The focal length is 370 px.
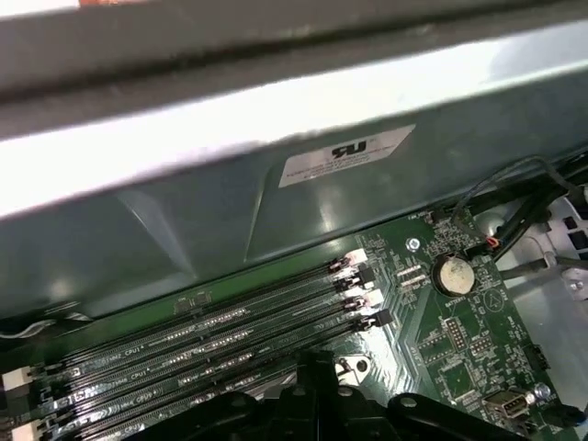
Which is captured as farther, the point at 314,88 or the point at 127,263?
the point at 127,263

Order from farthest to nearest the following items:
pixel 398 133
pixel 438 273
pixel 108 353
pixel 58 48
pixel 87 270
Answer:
1. pixel 438 273
2. pixel 108 353
3. pixel 87 270
4. pixel 398 133
5. pixel 58 48

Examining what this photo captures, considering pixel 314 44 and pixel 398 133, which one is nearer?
pixel 314 44

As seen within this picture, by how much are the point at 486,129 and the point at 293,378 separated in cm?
13.1

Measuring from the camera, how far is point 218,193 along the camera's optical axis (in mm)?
80

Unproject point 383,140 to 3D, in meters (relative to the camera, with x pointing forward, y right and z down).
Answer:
(0.083, 0.021, -0.019)

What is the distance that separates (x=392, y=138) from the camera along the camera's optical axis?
8.4 centimetres

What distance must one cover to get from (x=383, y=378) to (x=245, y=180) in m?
0.14

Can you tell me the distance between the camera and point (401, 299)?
192 mm

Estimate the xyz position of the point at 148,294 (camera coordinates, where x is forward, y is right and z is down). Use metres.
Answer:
(0.166, -0.066, 0.032)

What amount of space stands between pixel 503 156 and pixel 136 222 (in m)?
0.15

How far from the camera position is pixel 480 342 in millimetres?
193

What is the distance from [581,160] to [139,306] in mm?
269

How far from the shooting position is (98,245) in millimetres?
89

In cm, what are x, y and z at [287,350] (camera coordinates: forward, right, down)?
(17.3, -0.3, 5.9)

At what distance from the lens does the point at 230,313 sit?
17.3 centimetres

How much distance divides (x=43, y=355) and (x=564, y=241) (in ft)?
0.97

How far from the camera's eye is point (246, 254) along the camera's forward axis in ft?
0.51

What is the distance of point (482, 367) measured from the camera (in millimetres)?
190

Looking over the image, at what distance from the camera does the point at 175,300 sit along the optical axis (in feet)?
0.56

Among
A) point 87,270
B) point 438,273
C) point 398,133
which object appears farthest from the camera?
point 438,273

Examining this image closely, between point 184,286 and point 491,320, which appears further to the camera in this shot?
point 491,320

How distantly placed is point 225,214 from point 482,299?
0.17 meters
